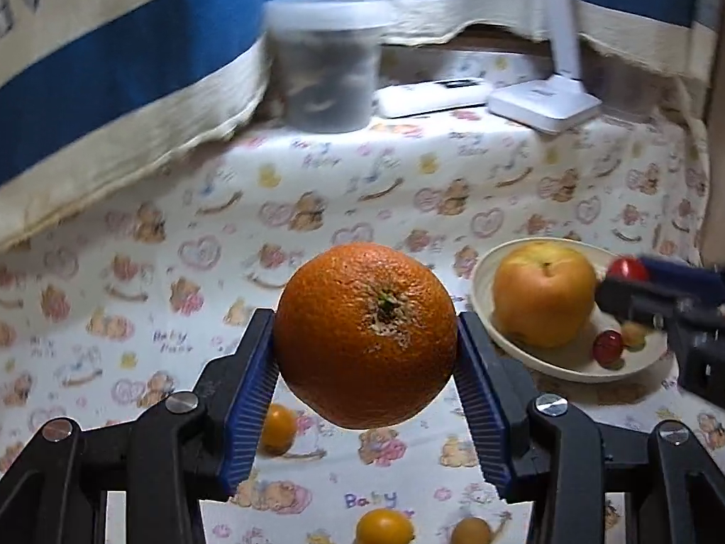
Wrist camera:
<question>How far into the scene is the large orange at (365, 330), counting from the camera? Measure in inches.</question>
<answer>3.8</answer>
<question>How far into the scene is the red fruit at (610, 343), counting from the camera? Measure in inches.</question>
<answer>11.5</answer>
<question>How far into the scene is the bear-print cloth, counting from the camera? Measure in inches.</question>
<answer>13.3</answer>
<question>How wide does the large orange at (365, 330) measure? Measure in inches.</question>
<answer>1.8</answer>
